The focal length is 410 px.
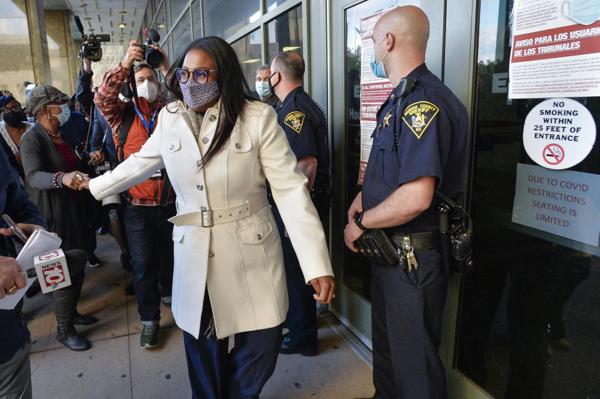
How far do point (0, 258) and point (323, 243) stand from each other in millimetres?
973

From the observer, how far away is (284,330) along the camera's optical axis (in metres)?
3.08

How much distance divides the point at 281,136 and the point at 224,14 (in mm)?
4182

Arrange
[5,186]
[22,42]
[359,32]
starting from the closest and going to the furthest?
[5,186], [359,32], [22,42]

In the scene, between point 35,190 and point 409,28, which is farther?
point 35,190

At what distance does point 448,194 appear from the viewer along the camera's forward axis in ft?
5.48

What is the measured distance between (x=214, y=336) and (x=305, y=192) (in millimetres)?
735

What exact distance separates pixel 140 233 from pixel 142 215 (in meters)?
0.12

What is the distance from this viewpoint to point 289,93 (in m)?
2.60

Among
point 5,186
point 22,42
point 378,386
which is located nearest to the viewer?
point 5,186

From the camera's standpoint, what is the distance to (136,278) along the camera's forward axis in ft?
9.23

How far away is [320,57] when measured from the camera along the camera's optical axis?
284 cm

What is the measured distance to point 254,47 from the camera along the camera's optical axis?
13.7 feet

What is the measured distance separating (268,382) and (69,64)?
16.1 meters

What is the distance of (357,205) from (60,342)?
244 centimetres

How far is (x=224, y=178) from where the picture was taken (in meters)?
1.55

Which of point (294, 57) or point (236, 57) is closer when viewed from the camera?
point (236, 57)

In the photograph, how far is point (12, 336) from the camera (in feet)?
4.41

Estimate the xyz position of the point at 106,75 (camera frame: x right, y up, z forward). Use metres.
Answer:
(-1.16, 0.75, 2.50)

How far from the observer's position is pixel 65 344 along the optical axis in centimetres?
291

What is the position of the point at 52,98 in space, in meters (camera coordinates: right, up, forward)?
(-1.72, 0.70, 2.88)

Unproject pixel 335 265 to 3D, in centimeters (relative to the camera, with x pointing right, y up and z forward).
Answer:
(26, -49, 305)

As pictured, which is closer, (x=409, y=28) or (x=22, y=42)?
(x=409, y=28)
